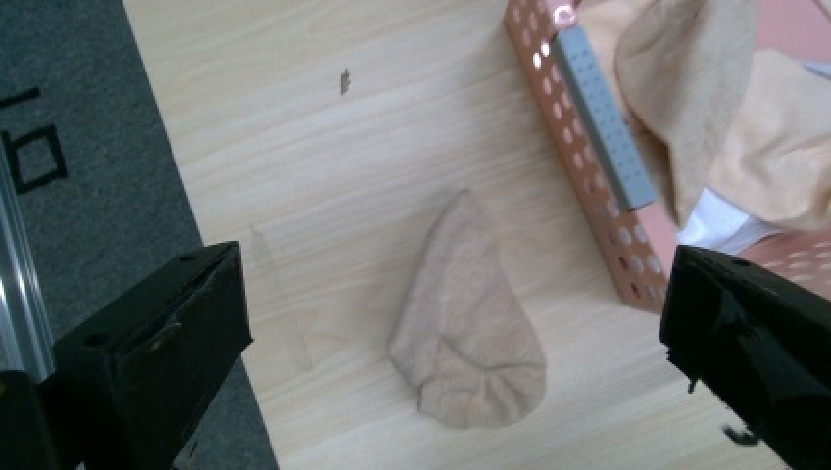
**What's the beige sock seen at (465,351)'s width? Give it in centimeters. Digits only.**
7.7

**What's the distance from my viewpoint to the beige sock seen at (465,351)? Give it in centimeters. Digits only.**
24.3

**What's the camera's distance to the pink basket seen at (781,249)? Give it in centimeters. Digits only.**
23.6

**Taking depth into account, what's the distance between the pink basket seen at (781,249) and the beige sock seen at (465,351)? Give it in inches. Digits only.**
7.3

